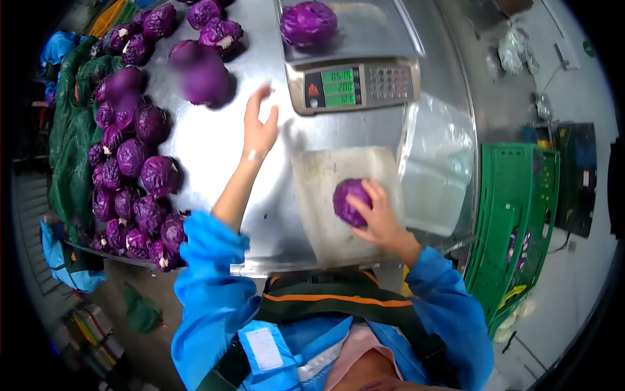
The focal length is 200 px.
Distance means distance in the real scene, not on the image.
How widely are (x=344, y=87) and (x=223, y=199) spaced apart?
0.360 m

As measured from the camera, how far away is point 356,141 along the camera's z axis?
0.504 m

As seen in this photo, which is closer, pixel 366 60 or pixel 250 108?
pixel 250 108

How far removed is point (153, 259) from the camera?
0.407 m

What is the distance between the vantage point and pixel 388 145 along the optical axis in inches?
20.30

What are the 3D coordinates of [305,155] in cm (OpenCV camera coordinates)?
(-3.4, -8.3, 48.6)

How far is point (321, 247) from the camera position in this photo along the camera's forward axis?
52.1cm

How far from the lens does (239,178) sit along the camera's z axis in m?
0.293

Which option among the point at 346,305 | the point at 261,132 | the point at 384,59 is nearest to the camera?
the point at 346,305

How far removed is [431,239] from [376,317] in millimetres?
432

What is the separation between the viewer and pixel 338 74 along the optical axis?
40.6 centimetres

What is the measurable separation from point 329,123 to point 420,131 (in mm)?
255

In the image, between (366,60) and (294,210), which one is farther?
(294,210)

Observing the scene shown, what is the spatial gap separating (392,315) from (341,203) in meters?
0.260

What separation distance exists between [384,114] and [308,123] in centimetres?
20.4

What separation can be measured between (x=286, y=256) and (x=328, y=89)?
451mm

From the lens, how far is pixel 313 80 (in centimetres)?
40.6

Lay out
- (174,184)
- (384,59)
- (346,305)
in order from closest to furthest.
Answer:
(346,305), (384,59), (174,184)

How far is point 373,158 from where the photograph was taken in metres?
0.493

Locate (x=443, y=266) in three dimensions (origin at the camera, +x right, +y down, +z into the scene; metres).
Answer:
(0.255, 0.159, 0.333)

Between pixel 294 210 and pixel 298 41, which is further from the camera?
pixel 294 210

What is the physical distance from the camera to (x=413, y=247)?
37.2 centimetres

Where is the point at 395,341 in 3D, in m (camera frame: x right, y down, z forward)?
(0.091, 0.182, 0.176)
